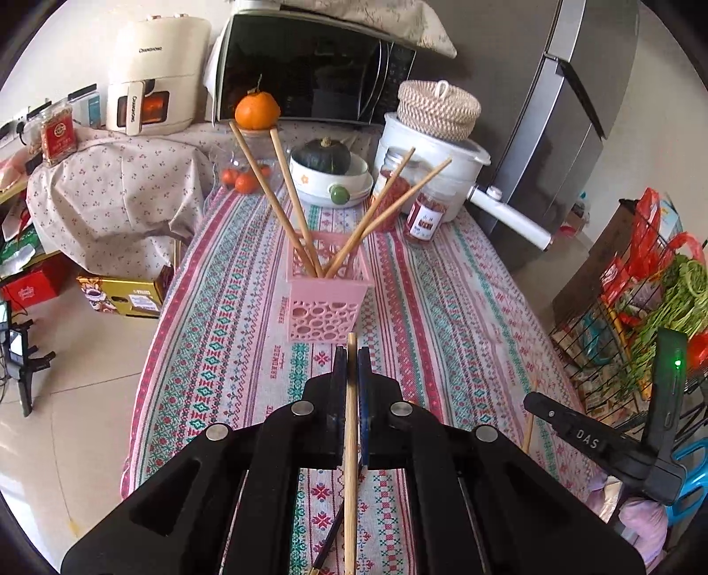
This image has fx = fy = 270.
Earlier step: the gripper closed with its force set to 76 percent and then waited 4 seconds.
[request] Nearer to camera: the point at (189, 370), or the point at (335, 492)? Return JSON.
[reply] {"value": "point at (335, 492)"}
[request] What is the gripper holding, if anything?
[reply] The gripper is holding a thin, light wooden stick between its black fingers.
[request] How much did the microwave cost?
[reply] The photo can't show that.
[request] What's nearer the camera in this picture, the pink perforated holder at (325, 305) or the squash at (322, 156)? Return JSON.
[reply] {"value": "pink perforated holder"}
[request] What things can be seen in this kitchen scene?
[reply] A patterned tablecloth, a pink holder with sticks, jars, squashes, a white pot, a woven basket, a microwave, an air fryer and a fridge are in view.
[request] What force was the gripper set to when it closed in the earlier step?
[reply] 76 percent
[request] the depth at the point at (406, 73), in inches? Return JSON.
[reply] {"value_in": 21.4}
